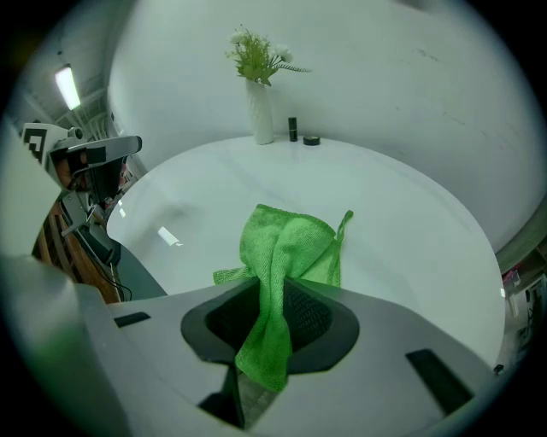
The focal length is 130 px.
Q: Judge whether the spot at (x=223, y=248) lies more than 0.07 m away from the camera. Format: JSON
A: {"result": true}
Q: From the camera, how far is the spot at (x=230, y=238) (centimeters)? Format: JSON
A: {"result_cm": 16.1}
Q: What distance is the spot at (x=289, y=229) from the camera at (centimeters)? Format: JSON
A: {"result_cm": 12.8}
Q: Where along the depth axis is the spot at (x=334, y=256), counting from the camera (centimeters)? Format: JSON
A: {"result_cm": 13.2}
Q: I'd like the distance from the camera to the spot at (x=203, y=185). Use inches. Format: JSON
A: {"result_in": 10.5}
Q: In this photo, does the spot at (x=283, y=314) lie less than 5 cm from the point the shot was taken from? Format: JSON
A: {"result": false}
